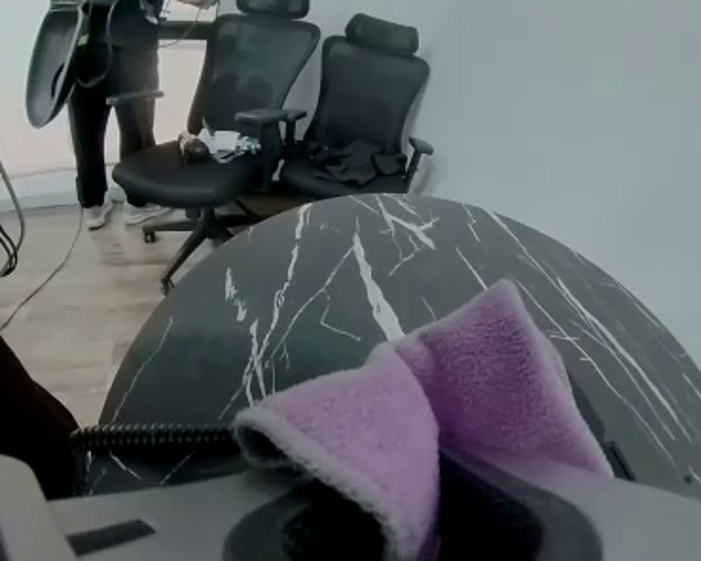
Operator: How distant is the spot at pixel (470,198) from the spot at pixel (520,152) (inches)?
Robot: 10.3 in
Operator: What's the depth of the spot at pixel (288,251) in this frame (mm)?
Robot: 301 mm
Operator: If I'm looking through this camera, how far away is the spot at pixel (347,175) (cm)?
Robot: 110.6 cm
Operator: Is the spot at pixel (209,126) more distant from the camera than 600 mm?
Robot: yes
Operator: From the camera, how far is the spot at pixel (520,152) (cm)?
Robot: 75.4 cm
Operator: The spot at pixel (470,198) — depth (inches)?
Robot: 38.9 in
